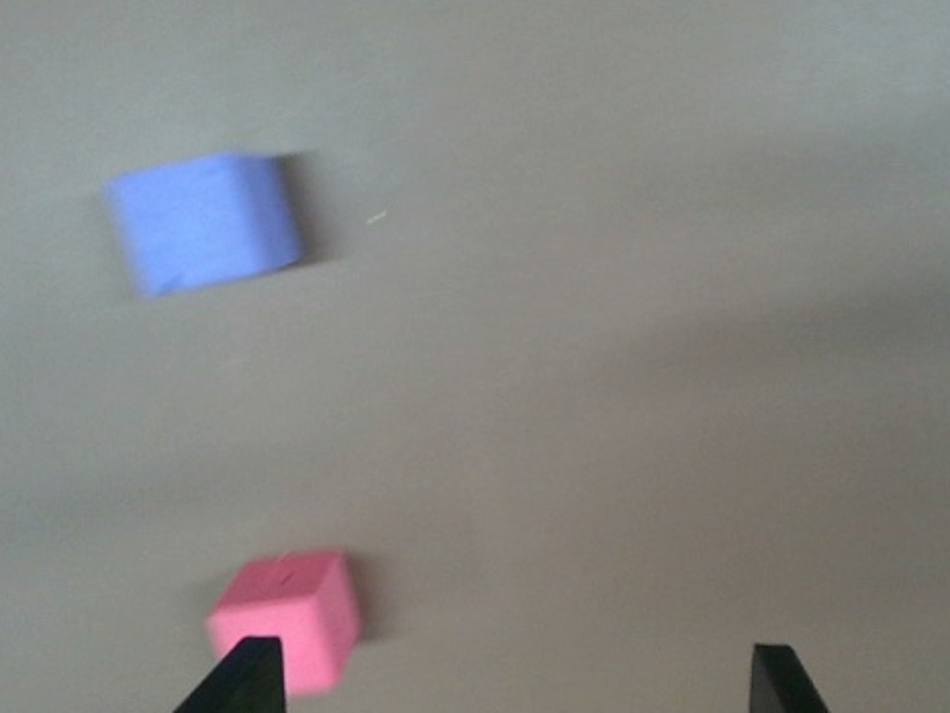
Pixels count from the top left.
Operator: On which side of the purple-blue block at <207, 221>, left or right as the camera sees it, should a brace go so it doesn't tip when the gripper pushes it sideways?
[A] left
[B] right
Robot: [A] left
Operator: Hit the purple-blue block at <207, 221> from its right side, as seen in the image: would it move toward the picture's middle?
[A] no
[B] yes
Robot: [A] no
